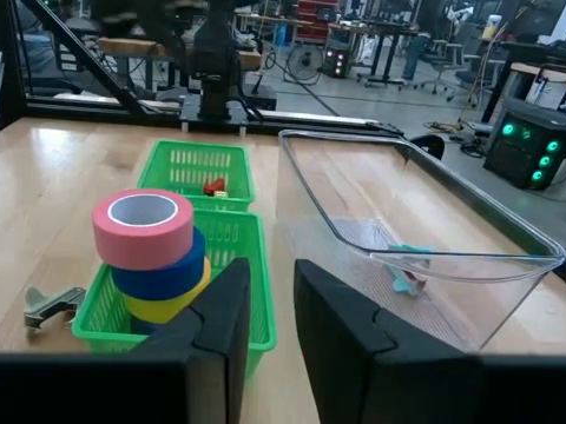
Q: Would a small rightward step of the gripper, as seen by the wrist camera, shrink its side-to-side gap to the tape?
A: No.
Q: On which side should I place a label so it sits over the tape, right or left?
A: Left.
